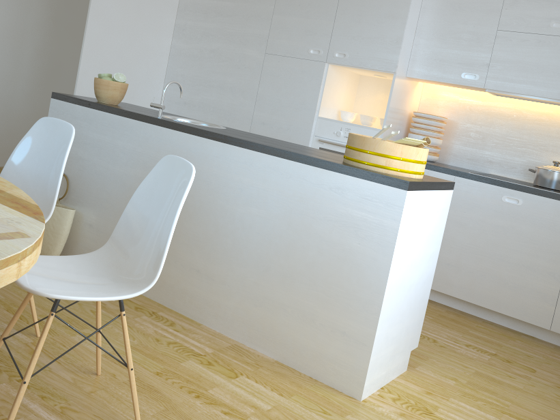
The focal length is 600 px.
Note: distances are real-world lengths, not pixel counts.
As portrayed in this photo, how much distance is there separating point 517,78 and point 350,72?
1407 millimetres

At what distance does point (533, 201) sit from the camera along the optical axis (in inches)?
153

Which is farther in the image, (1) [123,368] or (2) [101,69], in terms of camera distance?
(2) [101,69]

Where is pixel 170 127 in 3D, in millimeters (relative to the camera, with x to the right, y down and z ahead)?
(-577, -438, 3168)

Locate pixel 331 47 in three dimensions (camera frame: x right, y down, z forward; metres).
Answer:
(0.40, -1.28, 4.65)

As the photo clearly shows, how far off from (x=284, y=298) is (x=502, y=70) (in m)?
2.45

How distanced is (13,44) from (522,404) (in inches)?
209

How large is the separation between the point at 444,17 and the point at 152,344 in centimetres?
313

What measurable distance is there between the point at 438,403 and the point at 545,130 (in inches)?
97.9

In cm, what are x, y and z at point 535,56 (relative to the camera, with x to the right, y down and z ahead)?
(173, -104, 402)

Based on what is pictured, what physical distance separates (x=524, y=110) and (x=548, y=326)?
5.18ft

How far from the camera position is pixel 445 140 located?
15.7 feet

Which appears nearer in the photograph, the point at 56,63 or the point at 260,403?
the point at 260,403

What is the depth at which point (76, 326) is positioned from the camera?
277 centimetres

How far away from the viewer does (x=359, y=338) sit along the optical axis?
261 centimetres

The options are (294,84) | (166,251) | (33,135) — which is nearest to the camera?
(166,251)

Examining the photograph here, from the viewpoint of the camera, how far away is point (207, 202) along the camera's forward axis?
9.99ft

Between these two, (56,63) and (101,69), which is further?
(56,63)

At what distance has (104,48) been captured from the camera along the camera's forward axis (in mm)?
4979

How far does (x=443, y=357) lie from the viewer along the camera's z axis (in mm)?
3313

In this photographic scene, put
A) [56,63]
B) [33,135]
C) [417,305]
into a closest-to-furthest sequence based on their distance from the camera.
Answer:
1. [33,135]
2. [417,305]
3. [56,63]

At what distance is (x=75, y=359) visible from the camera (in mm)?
2465

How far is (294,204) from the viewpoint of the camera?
276 centimetres
